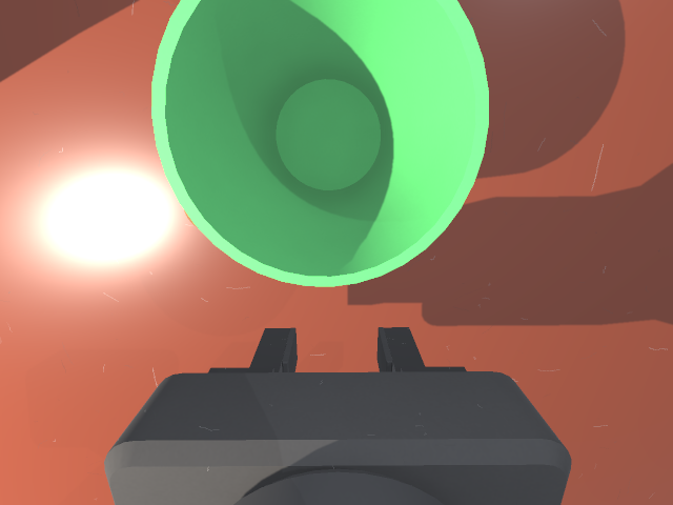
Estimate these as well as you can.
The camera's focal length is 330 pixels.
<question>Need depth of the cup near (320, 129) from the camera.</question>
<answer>Approximately 14.7 cm.</answer>
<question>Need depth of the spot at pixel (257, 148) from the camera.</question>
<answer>Approximately 12.6 cm.</answer>
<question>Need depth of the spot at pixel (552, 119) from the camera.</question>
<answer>Approximately 14.9 cm.</answer>
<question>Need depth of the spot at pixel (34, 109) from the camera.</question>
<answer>Approximately 14.8 cm.</answer>
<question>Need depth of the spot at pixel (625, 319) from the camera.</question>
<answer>Approximately 18.3 cm.</answer>
